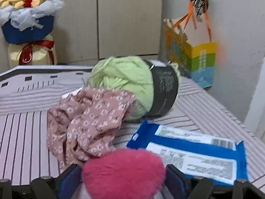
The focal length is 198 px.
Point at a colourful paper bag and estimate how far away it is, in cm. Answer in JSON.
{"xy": [195, 56], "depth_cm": 60.7}
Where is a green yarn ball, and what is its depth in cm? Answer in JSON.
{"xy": [128, 82], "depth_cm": 21.3}
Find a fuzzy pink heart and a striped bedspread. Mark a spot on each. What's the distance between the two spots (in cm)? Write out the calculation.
Fuzzy pink heart: at (123, 182), depth ≈ 14.4 cm
Striped bedspread: at (18, 143), depth ≈ 21.4 cm
Gap in the image plane ≈ 12.6 cm
Depth gap = 21.4 - 14.4 = 7.0 cm
Straight-line distance = √(gap in the image plane² + depth gap²) = √(12.6² + 7.0²) = 14.4 cm
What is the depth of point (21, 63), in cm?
63.6
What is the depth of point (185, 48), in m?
0.626
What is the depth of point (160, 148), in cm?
19.5
